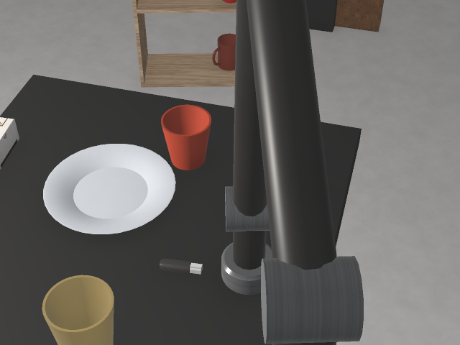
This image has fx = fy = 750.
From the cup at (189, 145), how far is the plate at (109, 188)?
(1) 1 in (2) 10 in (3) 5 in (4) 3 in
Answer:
(3) 5 in
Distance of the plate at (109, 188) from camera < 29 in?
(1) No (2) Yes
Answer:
(1) No
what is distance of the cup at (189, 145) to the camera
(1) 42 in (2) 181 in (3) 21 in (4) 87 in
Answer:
(1) 42 in
